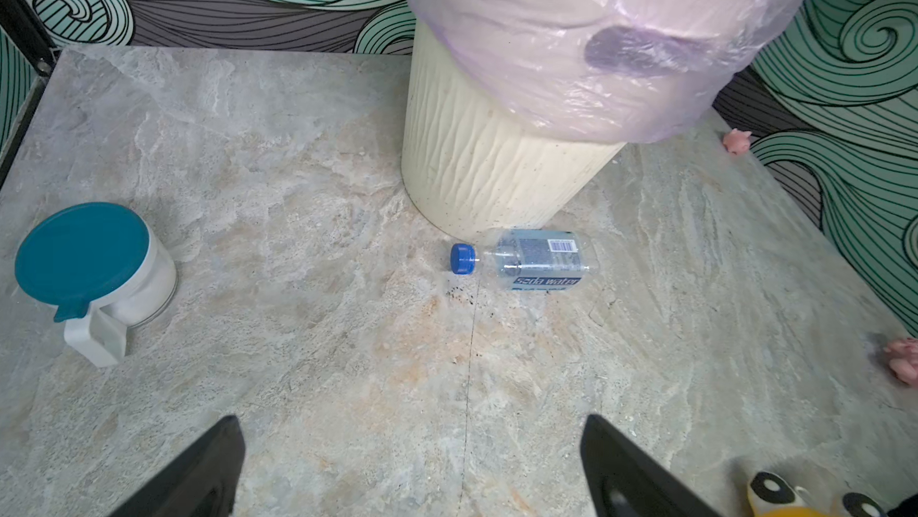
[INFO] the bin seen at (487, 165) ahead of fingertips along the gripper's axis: 25.2 centimetres
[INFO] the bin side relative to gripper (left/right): Right
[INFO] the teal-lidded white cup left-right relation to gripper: Left
